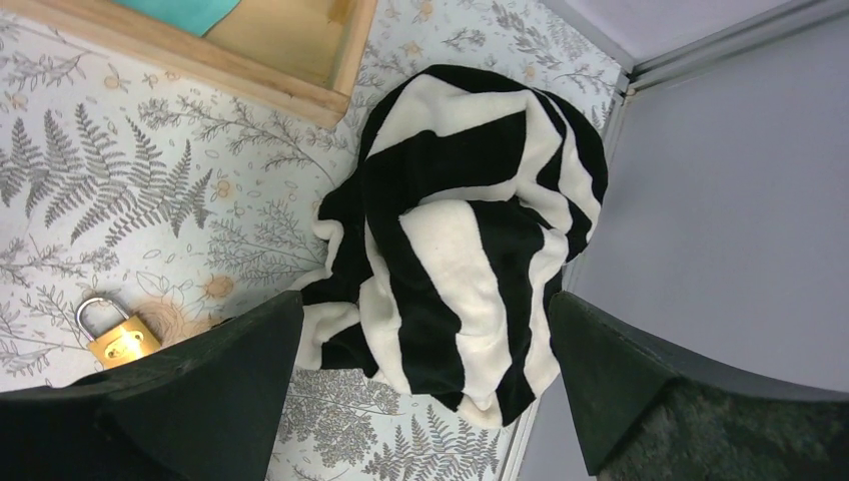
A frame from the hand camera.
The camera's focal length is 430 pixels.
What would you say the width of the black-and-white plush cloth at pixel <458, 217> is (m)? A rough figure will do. Just about 0.25 meters.
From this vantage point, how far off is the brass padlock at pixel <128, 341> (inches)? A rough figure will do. Maybe 13 inches.
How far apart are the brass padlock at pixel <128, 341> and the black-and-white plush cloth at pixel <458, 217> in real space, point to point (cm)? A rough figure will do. Straight line: 26 centimeters.
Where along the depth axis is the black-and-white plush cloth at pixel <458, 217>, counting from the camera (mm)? Estimated at 330 millimeters.
